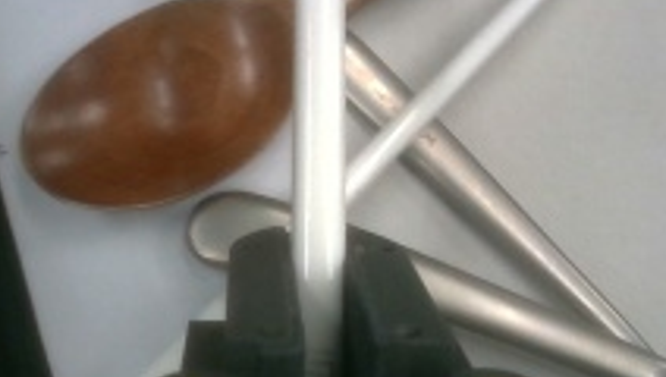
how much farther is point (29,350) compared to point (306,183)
0.051 m.
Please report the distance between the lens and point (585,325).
0.157 m.
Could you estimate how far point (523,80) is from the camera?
0.176 m.
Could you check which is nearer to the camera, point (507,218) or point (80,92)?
Point (80,92).
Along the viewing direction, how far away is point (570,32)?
0.180 m.
